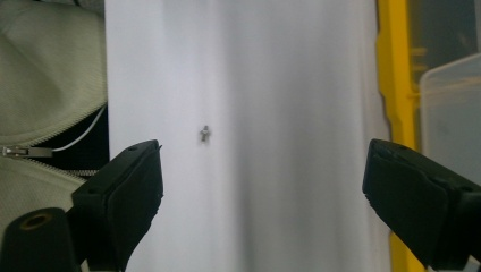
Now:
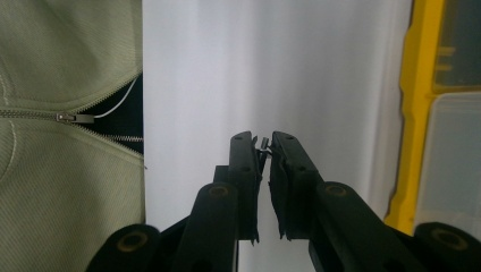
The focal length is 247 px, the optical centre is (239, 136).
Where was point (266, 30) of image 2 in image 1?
[235, 45]
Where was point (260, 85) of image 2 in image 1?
[235, 101]
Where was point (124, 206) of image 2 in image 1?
hidden
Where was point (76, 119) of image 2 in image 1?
[29, 153]
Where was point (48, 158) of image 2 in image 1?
out of view
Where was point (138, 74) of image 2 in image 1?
[105, 102]
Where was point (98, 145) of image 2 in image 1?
[56, 182]
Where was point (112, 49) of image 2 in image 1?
[78, 80]
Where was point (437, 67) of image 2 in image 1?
[413, 68]
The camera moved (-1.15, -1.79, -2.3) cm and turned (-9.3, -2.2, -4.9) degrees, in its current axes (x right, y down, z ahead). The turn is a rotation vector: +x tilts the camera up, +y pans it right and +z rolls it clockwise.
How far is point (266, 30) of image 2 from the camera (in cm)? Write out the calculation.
Match in image 1: (235, 45)
Lens distortion: small
Corrected for the turn = (235, 45) rotated by (9.3, 2.2, 4.9) degrees = (255, -4)
Disparity in y = -4 − 30 = -34 px
Pixels from centre = -4 − 136 = -140 px
Depth = (focal length × move down − pixels from centre × move ahead) ÷ disparity = (247 × (-1.79) − (-140) × (-2.3)) ÷ (-34) = (-442.13 − 322) ÷ (-34) = -764.13 ÷ (-34) = 22.5 cm
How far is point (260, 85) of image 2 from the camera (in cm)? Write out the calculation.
Match in image 1: (235, 101)
Lens distortion: small
Corrected for the turn = (235, 101) rotated by (9.3, 2.2, 4.9) degrees = (249, 59)
Disparity in y = 59 − 85 = -26 px
Pixels from centre = 59 − 136 = -77 px
Depth = (focal length × move down − pixels from centre × move ahead) ÷ disparity = (247 × (-1.79) − (-77) × (-2.3)) ÷ (-26) = (-442.13 − 177.1) ÷ (-26) = -619.23 ÷ (-26) = 23.8 cm
